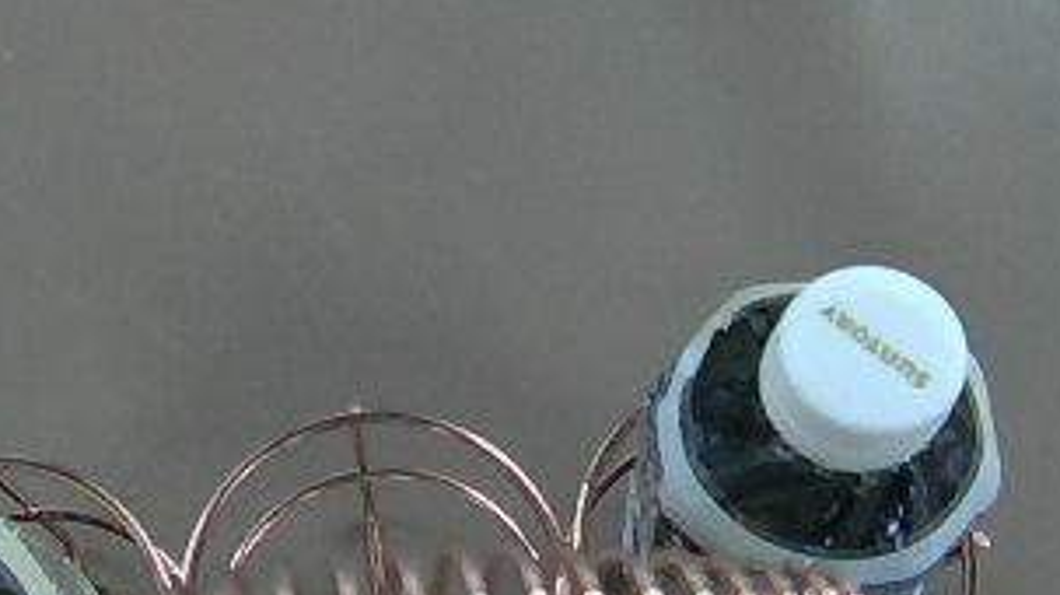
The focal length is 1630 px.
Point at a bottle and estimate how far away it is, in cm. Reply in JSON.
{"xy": [816, 439], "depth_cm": 26.3}
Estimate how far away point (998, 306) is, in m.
0.484
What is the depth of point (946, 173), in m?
0.497
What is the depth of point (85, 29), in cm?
52.3
